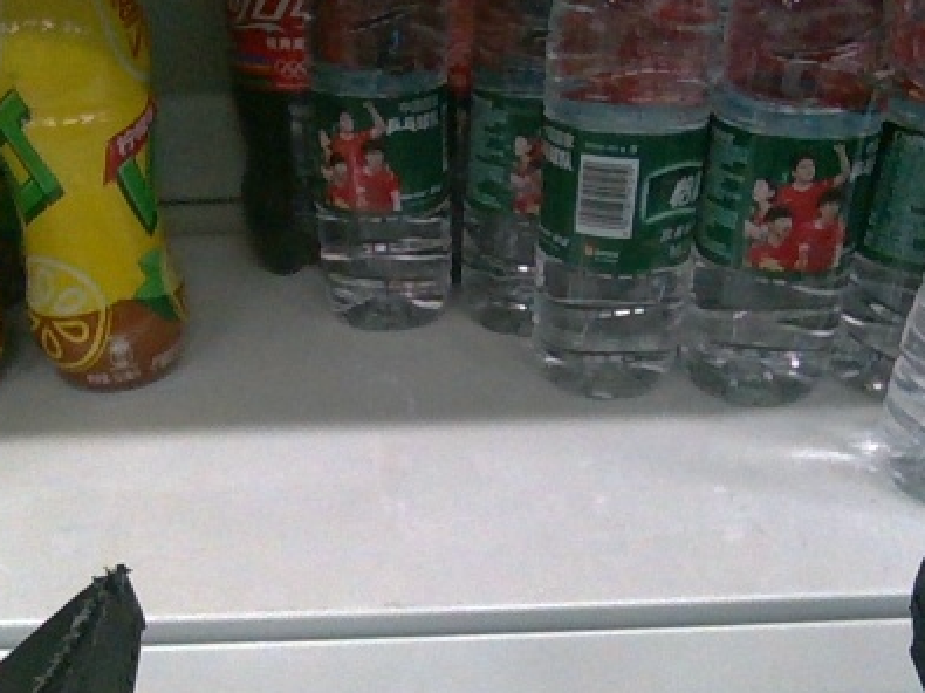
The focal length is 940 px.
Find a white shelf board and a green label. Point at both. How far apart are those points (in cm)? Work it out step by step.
White shelf board: pixel (371, 525), depth ~ 33.3 cm
Green label: pixel (619, 190), depth ~ 35.4 cm
Difference across the image ~ 15.4 cm
Depth difference = 35.4 - 33.3 = 2.1 cm
Distance = sqrt(difference across the image**2 + depth difference**2) = sqrt(15.4**2 + 2.1**2) = 15.5 cm
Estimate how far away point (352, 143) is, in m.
0.413
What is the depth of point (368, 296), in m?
0.453
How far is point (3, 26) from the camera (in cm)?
32.6
